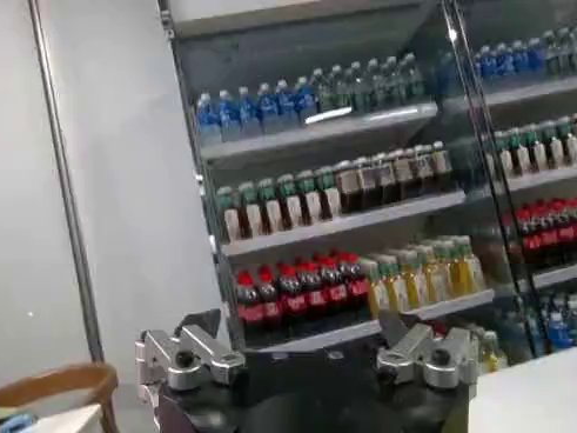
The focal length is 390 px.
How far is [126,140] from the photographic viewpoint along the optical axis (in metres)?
1.81

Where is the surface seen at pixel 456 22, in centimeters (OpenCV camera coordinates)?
(57.5, -66.2, 134.4)

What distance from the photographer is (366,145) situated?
1.68 m

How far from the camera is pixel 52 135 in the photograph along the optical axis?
5.785 feet

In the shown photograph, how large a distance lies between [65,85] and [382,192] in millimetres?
1551

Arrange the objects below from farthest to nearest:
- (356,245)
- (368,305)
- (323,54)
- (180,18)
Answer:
(356,245)
(323,54)
(368,305)
(180,18)

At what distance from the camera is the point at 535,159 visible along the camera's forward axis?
1509 millimetres

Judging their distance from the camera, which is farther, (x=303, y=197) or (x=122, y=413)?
(x=122, y=413)

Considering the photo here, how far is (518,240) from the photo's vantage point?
128.8 centimetres

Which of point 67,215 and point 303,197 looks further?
point 67,215

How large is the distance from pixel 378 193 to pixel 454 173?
0.980 ft

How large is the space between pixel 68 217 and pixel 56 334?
0.53m

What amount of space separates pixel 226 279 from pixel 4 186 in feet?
4.26

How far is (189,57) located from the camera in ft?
4.52

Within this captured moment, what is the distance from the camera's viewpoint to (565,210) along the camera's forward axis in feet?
4.90

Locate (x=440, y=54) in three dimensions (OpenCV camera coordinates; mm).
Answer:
(536, -572, 1389)

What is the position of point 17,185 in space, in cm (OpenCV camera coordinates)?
(-124.9, -14.3, 173.6)

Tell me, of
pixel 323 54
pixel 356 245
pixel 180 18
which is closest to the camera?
pixel 180 18

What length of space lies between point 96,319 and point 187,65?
1.17 meters

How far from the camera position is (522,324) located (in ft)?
4.24

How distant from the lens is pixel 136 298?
1746mm

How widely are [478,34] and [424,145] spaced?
1.683ft

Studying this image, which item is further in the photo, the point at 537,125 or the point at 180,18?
the point at 537,125
